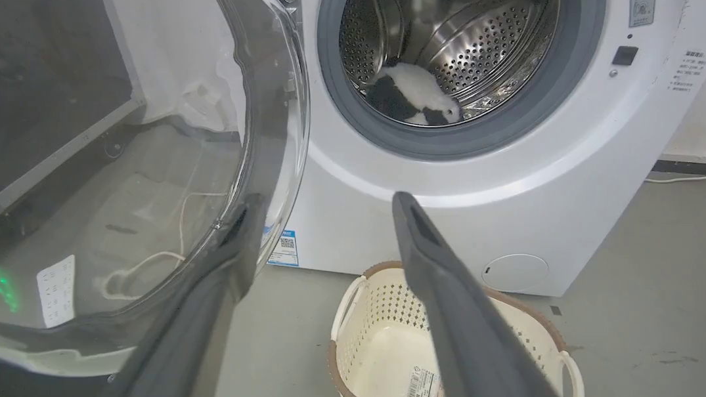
Which is nearest the camera out of the spot at <616, 48> and the spot at <623, 195>? Answer in a sentence. Between the spot at <616, 48> and the spot at <623, 195>, the lens is nearest to the spot at <616, 48>.
The spot at <431, 24> or the spot at <561, 258>: which one is nearer the camera? Answer in a sentence. Depth-wise, of the spot at <431, 24> and the spot at <561, 258>, the nearer is the spot at <561, 258>.
Find how much deeper the spot at <313, 326> is than the spot at <618, 180> in this image. Give it in cm. Answer in a sentence. From the camera, the spot at <313, 326> is more distant than the spot at <618, 180> by 15.0 cm.
Say the depth of the spot at <328, 231>. Give it in cm. Tell me briefly. The spot at <328, 231> is at a depth of 60.3 cm.
How far does the spot at <431, 24> sit from the spot at <561, 258> in cm? Answer in a sentence. A string stretched from the spot at <561, 258> to the spot at <431, 24> would measure 54.2 cm.
